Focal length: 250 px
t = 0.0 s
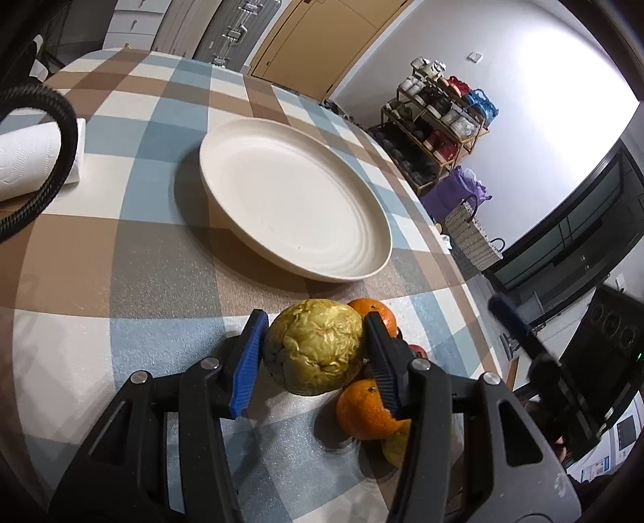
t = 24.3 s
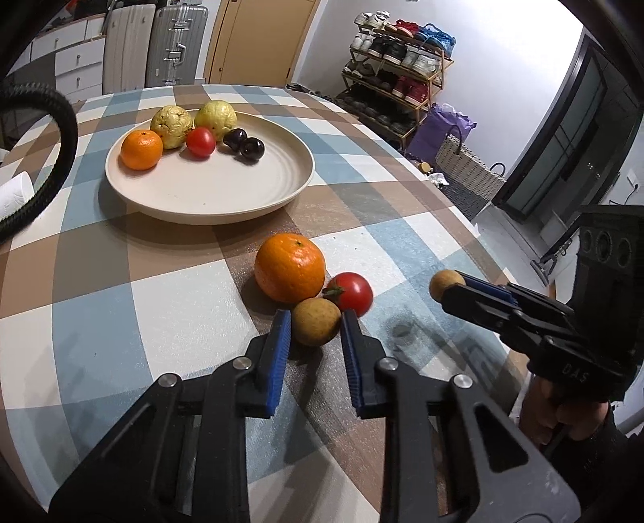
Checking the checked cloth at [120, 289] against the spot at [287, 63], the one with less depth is the checked cloth at [120, 289].
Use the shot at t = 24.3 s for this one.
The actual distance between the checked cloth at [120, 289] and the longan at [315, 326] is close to 0.139 m.
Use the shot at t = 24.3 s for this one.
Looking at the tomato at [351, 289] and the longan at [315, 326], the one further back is the tomato.
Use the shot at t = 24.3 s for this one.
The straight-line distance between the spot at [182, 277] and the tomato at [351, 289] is 0.120 m.
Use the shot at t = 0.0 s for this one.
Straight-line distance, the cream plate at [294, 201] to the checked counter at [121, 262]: 0.173 m.
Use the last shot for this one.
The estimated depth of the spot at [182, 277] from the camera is 0.161 m.
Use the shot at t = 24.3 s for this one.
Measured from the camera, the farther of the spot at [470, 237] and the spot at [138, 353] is the spot at [470, 237].
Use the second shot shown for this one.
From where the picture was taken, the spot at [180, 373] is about 0.121 m away.
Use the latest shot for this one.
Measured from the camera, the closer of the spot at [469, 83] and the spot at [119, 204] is the spot at [119, 204].
